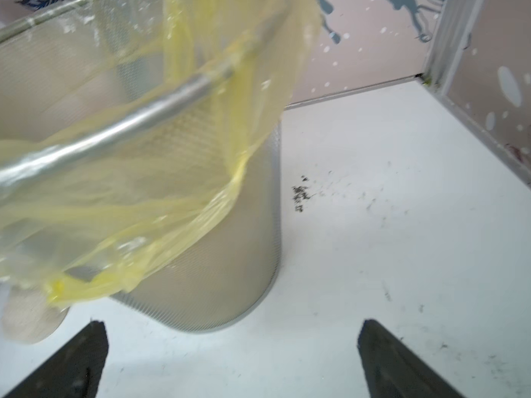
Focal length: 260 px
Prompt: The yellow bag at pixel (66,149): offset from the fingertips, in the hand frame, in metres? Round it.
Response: Left 0.05 meters / up 0.06 meters / forward 0.01 meters.

